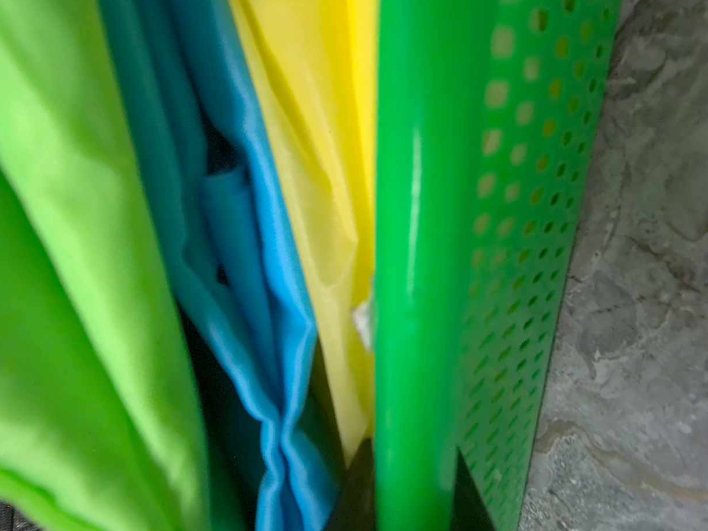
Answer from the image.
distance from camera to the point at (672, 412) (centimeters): 11.1
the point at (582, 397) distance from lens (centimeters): 14.1
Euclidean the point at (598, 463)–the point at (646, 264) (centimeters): 7.9
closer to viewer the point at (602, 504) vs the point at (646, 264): point at (646, 264)
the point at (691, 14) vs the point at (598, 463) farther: point at (598, 463)
